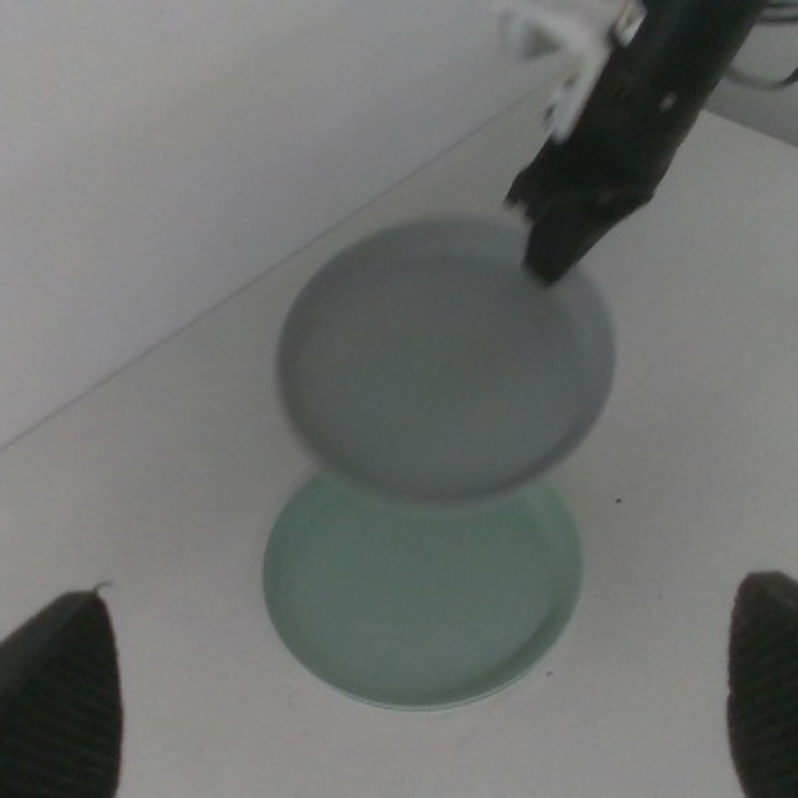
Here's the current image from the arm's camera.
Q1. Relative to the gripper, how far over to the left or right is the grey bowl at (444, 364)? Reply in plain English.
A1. Something like 0.026 m right.

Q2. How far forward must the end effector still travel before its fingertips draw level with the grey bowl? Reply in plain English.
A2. 0.415 m forward.

